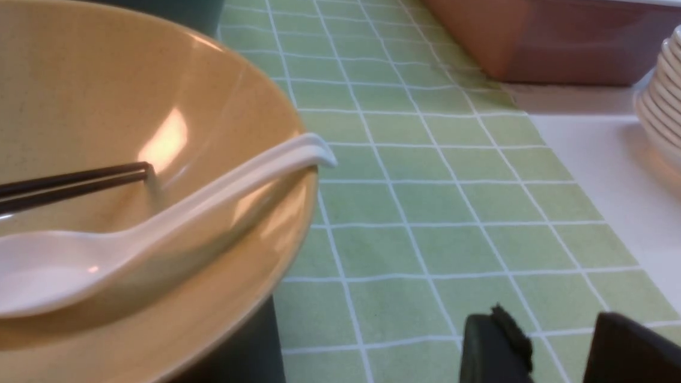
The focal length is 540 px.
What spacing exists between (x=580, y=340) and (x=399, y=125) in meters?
0.192

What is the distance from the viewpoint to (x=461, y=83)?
0.462m

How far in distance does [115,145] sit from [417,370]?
0.569 ft

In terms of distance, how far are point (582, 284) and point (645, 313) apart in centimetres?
3.5

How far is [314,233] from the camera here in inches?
11.79

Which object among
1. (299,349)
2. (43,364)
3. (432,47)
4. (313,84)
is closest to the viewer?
(43,364)

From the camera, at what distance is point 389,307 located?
10.54 inches

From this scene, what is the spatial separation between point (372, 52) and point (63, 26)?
0.910ft

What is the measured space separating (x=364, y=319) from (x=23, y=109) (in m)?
0.185

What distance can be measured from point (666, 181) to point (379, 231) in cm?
23.7

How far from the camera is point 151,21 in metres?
0.245

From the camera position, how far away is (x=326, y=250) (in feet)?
0.955

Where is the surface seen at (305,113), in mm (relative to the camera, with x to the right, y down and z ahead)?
(-25, -56, 389)

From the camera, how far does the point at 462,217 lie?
33.0cm

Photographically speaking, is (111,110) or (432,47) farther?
(432,47)

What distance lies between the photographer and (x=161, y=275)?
222 mm

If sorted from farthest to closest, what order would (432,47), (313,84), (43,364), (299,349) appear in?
(432,47) → (313,84) → (299,349) → (43,364)

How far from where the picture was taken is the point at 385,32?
511mm

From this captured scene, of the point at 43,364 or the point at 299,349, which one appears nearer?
the point at 43,364

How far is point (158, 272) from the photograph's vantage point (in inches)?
8.81

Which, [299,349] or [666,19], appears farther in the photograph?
[666,19]

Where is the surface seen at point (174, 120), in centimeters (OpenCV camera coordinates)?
(-7.6, -3.3, 25.3)

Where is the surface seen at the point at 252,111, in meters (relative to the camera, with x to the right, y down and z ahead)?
(-0.037, -0.034, 0.233)
